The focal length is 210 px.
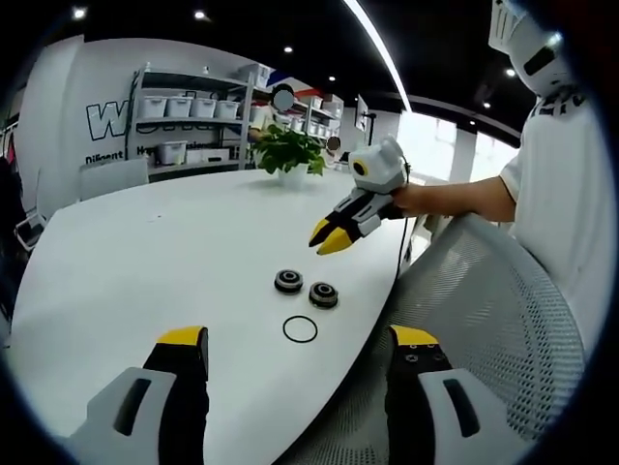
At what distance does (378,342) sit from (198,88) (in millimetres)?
3144

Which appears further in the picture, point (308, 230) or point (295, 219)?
point (295, 219)

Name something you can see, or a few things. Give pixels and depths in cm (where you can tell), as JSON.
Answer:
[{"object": "potted plant", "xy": [289, 151], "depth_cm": 88.0}, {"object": "loose black rubber ring", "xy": [299, 329]}, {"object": "mesh chair", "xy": [483, 309]}]

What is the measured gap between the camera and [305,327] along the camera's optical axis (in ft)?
0.797

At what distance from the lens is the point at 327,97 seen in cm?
403.7

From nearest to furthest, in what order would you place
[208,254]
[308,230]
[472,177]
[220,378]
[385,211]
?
[220,378] → [385,211] → [208,254] → [308,230] → [472,177]

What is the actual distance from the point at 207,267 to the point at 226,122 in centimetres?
242.0

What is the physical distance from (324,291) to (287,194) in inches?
24.69

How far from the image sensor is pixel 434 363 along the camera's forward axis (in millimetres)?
64

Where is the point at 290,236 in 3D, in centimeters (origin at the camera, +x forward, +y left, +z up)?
(48.1, 3.7, -0.1)

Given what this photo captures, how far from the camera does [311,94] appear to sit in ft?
12.606

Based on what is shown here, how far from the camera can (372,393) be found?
16.1cm

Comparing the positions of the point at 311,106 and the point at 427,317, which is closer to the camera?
the point at 427,317

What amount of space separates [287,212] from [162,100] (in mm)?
2034

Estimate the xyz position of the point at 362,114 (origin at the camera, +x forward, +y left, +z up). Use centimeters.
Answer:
(189.7, -61.0, 132.4)

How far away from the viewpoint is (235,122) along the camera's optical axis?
7.111 feet

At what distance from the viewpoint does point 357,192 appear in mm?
333

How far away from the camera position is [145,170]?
853mm
